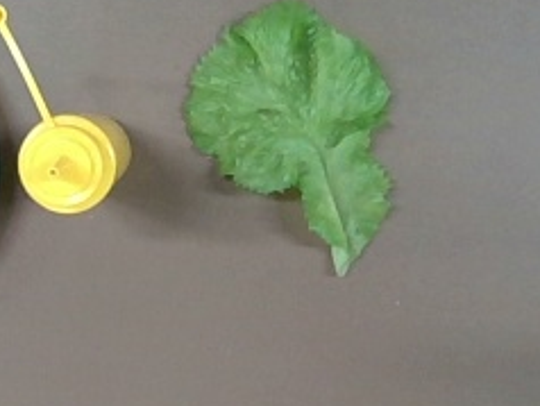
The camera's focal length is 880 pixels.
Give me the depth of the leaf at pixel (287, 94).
~53.8 centimeters
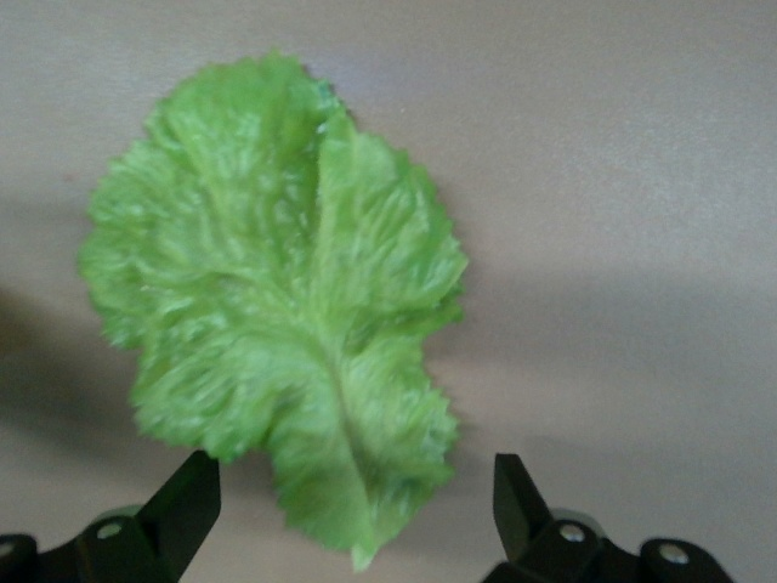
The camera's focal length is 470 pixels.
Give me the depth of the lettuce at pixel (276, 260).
~14.4 centimeters
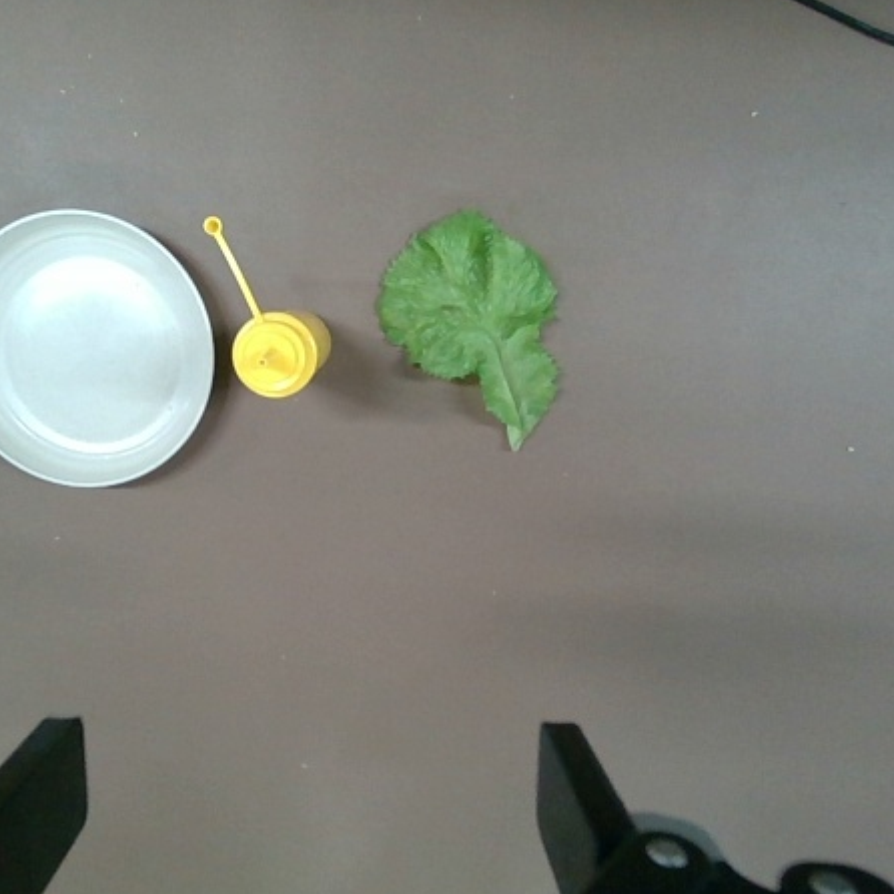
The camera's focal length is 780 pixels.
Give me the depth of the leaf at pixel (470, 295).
~54.7 centimeters
